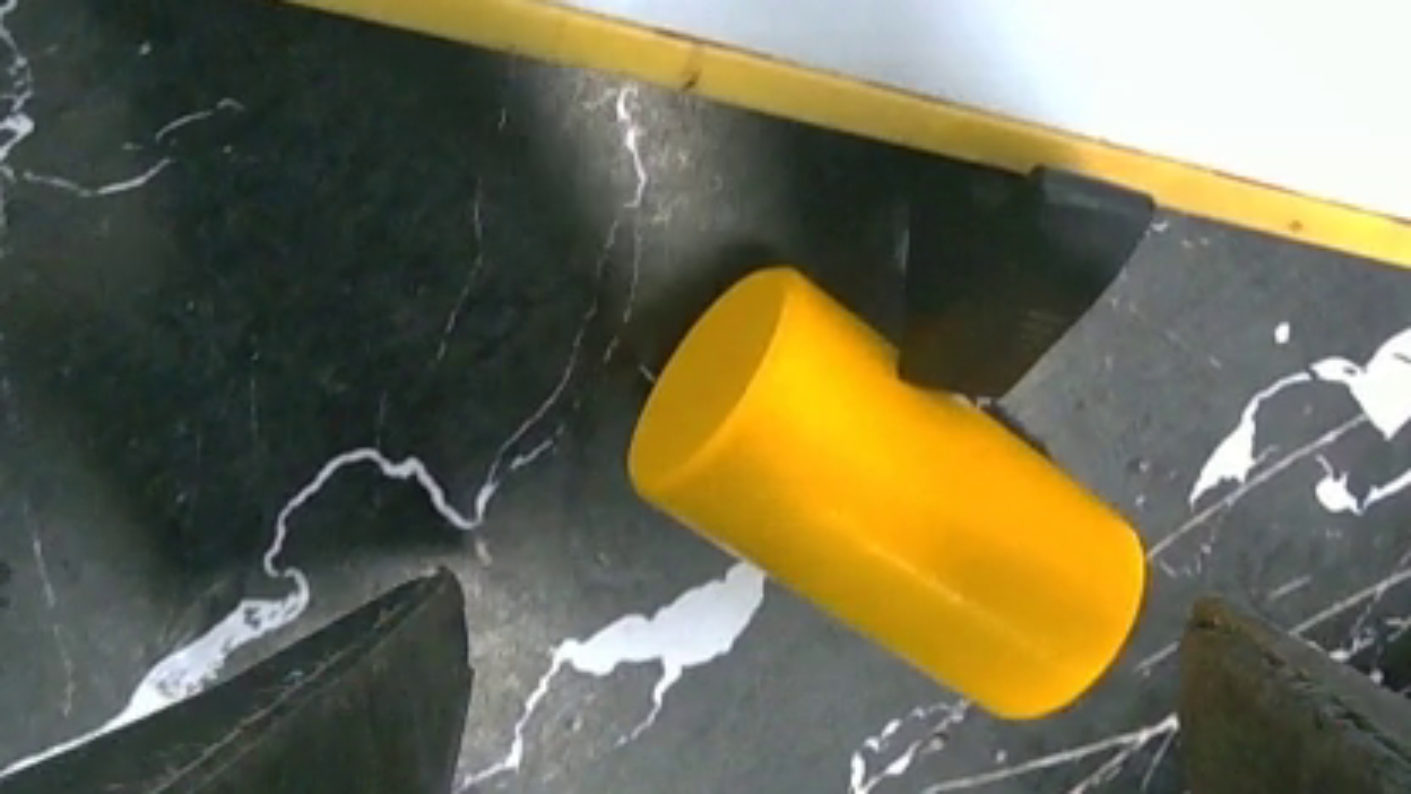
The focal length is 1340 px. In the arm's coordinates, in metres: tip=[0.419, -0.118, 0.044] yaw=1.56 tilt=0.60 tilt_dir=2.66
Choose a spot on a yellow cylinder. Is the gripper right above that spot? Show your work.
Yellow cylinder: pixel (890, 490)
Going straight down, the gripper lands at: (806, 613)
Gap right in the picture ≈ 0.009 m
Gap up in the picture ≈ 0.015 m
Picture right, in the arm's axes = (cos(yaw), sin(yaw)) = (cos(1.56), sin(1.56)) = (0.011, 1.000)
Picture up, in the arm's axes = (-sin(yaw), cos(yaw)) = (-1.000, 0.011)
Move = gap right * picture right + gap up * picture up = 0.009 * (0.011, 1.000) + 0.015 * (-1.000, 0.011) = (-0.015, 0.009) m
Goal = tip + move = (0.419, -0.118) + (-0.015, 0.009) = (0.404, -0.109) m
Length of the move = sqrt((-0.015)^2 + 0.009^2) = 0.017 m
Lined up (within 0.02 m)? 0.017 < 0.02, so yes
